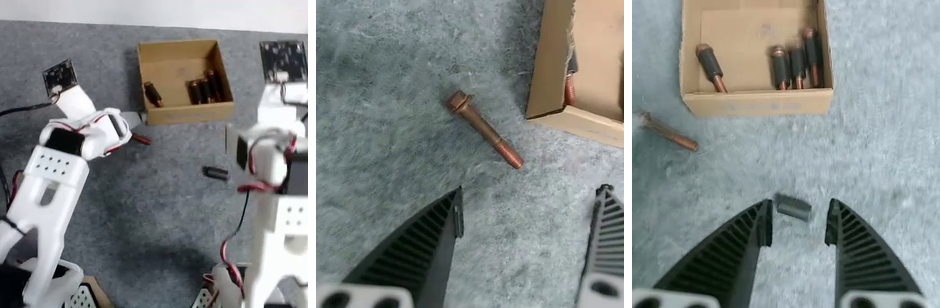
- camera depth of the loose bolt at <484, 129>: 0.222 meters.
- the spot at pixel <442, 33> distance from lens: 0.225 meters.
- the spot at pixel <404, 93> z distance from camera: 0.215 meters.
- measured depth of the spot at pixel <423, 6>: 0.222 meters.
- the spot at pixel <447, 150> depth (from camera): 0.223 meters.
- 3D distance between the loose bolt at <484, 129> and the spot at pixel <424, 68>: 0.061 meters.
- the spot at pixel <561, 37> depth value: 0.211 meters.
